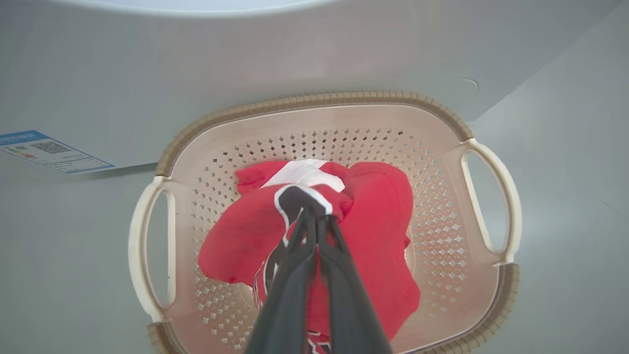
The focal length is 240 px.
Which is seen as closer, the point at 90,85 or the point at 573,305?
the point at 90,85

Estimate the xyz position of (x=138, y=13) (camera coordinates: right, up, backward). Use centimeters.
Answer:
(-9.9, 9.0, -13.1)

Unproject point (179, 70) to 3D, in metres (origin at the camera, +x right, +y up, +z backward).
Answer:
(-0.101, 0.077, -0.178)

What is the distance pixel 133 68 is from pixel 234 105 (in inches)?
3.28

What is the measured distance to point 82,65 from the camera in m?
0.15

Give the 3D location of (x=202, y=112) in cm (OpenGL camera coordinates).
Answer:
(-11.0, 5.9, -23.6)

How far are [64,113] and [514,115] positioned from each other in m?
0.58

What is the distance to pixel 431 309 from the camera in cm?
21.9

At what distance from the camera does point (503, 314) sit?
6.67 inches

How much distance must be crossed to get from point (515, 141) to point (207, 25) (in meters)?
0.45

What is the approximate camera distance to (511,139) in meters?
0.38

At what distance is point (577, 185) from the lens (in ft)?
1.19

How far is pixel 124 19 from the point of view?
0.13 metres

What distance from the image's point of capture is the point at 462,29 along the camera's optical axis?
0.598 feet

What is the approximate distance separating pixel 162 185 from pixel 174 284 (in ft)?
0.26

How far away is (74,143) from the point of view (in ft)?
0.81

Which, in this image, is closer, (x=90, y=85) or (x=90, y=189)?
(x=90, y=85)

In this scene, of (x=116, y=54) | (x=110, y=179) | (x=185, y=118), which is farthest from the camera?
(x=110, y=179)

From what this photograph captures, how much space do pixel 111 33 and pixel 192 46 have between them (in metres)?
0.04

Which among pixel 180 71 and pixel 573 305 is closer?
pixel 180 71

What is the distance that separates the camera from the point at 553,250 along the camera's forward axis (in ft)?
1.07

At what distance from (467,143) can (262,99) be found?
7.40 inches

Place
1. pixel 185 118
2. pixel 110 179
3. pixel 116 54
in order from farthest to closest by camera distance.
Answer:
pixel 110 179 > pixel 185 118 > pixel 116 54
